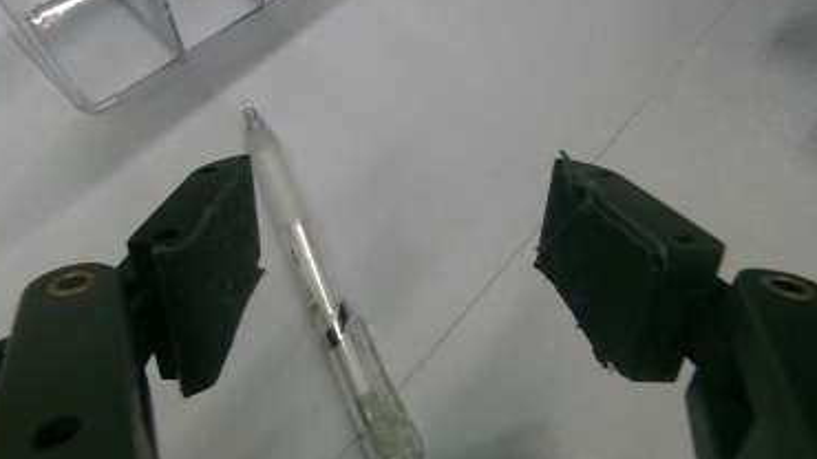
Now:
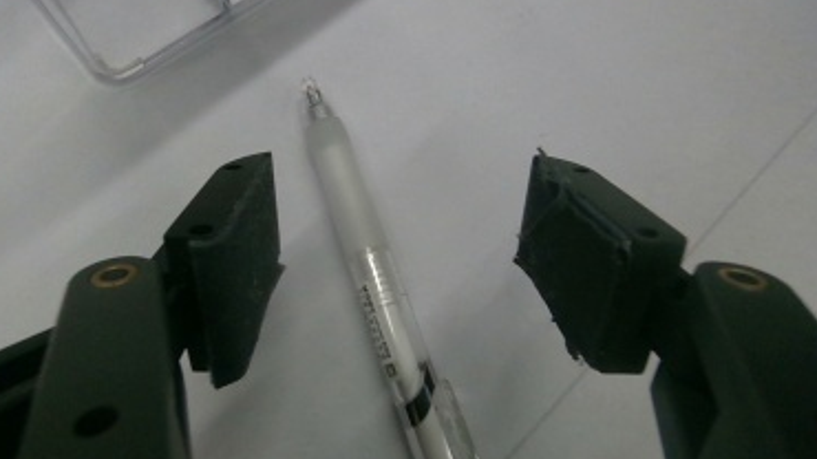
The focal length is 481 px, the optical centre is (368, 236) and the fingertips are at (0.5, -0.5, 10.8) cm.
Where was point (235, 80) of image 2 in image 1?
[190, 107]
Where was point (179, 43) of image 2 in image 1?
[145, 80]
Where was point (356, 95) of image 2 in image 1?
[285, 112]
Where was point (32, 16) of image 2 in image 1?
[27, 66]
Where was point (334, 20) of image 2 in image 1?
[266, 58]
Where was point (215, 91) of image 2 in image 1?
[174, 116]
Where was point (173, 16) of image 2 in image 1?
[139, 61]
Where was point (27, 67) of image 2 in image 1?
[24, 104]
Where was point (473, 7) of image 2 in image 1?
[376, 43]
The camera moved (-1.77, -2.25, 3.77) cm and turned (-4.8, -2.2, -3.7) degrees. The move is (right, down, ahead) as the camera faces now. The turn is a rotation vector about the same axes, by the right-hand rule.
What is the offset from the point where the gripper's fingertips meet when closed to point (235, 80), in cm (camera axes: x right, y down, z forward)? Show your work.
Match in image 1: (190, 107)
Lens distortion: small
Without the rotation = (190, 107) rotated by (4.8, 2.2, 3.7) degrees = (216, 54)
Disparity in y = 54 − 80 = -26 px
Pixels from centre = 54 − 236 = -182 px
Depth = (focal length × move down − pixels from centre × move ahead) / disparity = (481 × (-2.25) − (-182) × 3.77) / (-26) = (-1082.25 − (-686.14)) / (-26) = -396.11 / (-26) = 15.2 cm
Right of the camera = (x − centre x) × depth / focal length = (235 − 368) × 15.2 / 481 = -4.2 cm
Down from the camera = (y − centre y) × depth / focal length = (80 − 236) × 15.2 / 481 = -4.9 cm
From the fingertips = (right, down, depth) − fingertips = (-4.2, -4.9, 15.2) − (0.5, -0.5, 10.8) = (-4.7, -4.4, 4.4) cm
Between the fingers? no
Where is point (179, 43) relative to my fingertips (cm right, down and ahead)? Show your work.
Match in image 1: (145, 80)
Lens distortion: small
Without the rotation = (145, 80) rotated by (4.8, 2.2, 3.7) degrees = (172, 23)
Disparity in y = 23 − 43 = -20 px
Pixels from centre = 23 − 236 = -213 px
Depth = (focal length × move down − pixels from centre × move ahead) / disparity = (481 × (-2.25) − (-213) × 3.77) / (-20) = (-1082.25 − (-803.01)) / (-20) = -279.24 / (-20) = 14.0 cm
Right of the camera = (x − centre x) × depth / focal length = (179 − 368) × 14.0 / 481 = -5.5 cm
Down from the camera = (y − centre y) × depth / focal length = (43 − 236) × 14.0 / 481 = -5.6 cm
From the fingertips = (right, down, depth) − fingertips = (-5.5, -5.6, 14.0) − (0.5, -0.5, 10.8) = (-6.0, -5.1, 3.2) cm
Between the fingers? no
